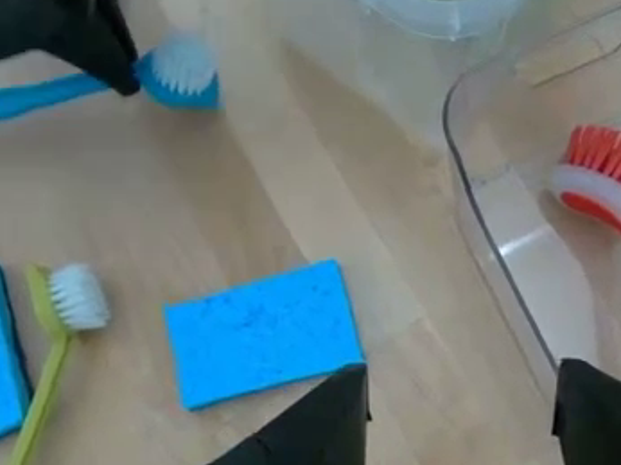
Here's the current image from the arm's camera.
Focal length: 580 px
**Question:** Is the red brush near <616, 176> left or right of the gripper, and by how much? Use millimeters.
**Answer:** 106 mm to the right

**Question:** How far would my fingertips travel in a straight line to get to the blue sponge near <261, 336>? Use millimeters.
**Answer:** 235 mm

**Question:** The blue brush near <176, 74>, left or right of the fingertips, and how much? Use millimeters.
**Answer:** 144 mm to the left

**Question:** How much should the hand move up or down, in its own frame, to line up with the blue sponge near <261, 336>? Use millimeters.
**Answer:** 85 mm down

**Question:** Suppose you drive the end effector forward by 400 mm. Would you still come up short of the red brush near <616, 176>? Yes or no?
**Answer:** no

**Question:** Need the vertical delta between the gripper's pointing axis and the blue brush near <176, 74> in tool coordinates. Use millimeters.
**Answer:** 53 mm up

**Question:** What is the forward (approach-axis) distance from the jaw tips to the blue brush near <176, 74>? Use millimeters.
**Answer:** 268 mm

